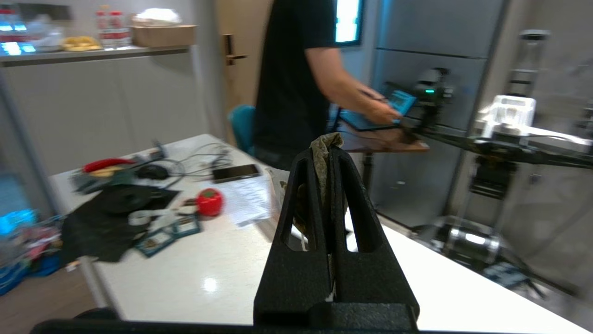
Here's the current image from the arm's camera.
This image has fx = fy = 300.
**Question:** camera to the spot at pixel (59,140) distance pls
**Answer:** Measured from the camera, the spot at pixel (59,140) is 1.88 m away.

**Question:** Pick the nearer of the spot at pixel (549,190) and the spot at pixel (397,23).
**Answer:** When the spot at pixel (549,190) and the spot at pixel (397,23) are compared by distance to the camera, the closer is the spot at pixel (549,190).

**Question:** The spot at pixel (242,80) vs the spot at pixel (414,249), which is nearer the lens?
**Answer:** Comparing the spot at pixel (242,80) with the spot at pixel (414,249), the nearer to the camera is the spot at pixel (414,249).

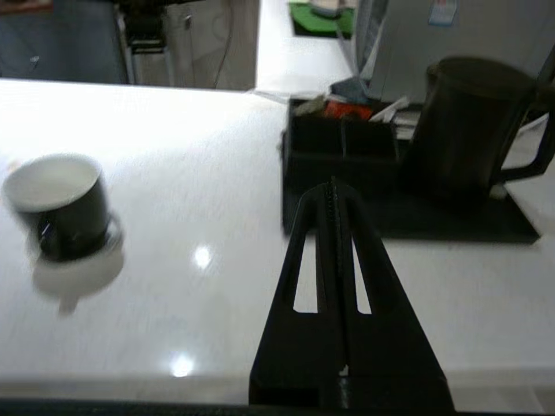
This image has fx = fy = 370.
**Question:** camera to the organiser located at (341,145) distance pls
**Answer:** Measured from the camera, the organiser located at (341,145) is 0.53 m away.

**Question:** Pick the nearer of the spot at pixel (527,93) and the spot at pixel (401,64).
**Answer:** When the spot at pixel (527,93) and the spot at pixel (401,64) are compared by distance to the camera, the closer is the spot at pixel (527,93).

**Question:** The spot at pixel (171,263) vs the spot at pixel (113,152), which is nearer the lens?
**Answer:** Comparing the spot at pixel (171,263) with the spot at pixel (113,152), the nearer to the camera is the spot at pixel (171,263).

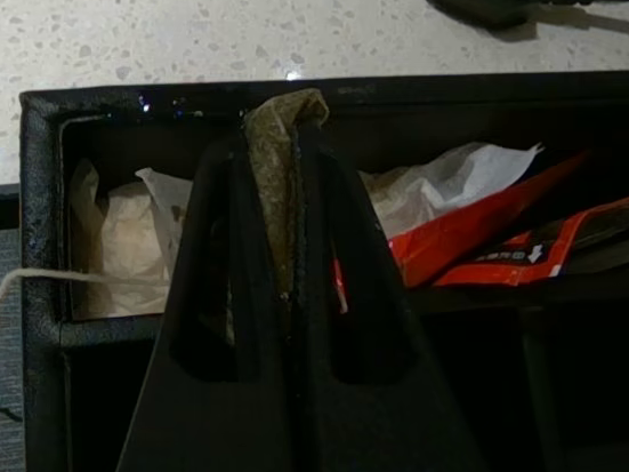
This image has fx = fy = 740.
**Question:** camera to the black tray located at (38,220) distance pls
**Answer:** Measured from the camera, the black tray located at (38,220) is 0.11 m away.

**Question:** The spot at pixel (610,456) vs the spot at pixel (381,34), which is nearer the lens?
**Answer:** Comparing the spot at pixel (610,456) with the spot at pixel (381,34), the nearer to the camera is the spot at pixel (610,456).

